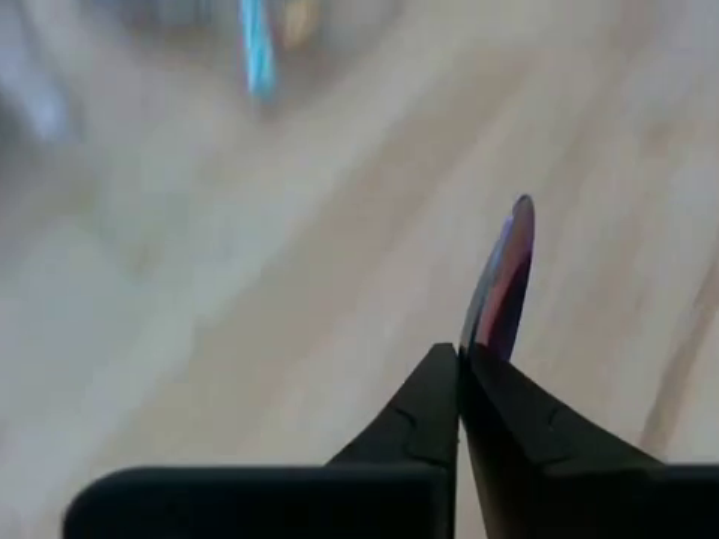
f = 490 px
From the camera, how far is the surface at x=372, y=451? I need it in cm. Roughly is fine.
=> 6
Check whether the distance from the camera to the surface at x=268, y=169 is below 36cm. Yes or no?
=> yes
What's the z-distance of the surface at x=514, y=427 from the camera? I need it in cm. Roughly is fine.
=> 7
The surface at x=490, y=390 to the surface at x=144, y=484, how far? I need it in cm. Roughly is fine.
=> 6
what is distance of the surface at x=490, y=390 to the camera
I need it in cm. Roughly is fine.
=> 8
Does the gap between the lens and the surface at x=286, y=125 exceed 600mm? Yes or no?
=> no
